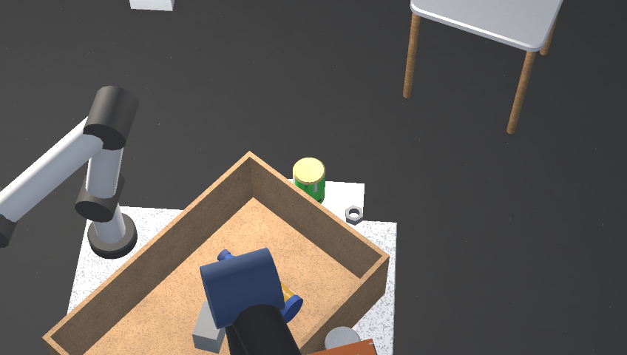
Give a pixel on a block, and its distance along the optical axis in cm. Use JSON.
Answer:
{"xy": [207, 331], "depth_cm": 225.1}

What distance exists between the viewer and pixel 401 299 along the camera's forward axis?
3333mm

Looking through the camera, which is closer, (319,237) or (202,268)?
(202,268)

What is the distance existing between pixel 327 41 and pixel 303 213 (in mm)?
1631

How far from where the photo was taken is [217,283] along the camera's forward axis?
4.718ft

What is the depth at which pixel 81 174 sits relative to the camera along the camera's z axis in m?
3.585

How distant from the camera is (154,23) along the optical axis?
3.950 metres

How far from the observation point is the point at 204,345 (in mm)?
2278

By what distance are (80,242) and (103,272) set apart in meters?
1.066

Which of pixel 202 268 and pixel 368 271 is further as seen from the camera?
pixel 368 271

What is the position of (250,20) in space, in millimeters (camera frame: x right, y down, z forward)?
(-232, -577, 3959)

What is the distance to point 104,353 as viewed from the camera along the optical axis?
2.299 m

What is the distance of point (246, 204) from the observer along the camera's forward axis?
250.5 centimetres

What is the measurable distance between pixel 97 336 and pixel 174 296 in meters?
0.187

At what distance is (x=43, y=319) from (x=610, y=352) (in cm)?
171.9

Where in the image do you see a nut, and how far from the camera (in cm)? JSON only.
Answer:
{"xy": [353, 220], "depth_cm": 246.2}

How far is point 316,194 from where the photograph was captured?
2455 millimetres

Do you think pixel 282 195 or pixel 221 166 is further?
pixel 221 166

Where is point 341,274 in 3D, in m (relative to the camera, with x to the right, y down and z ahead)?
(0.062, 0.217, 2.404)
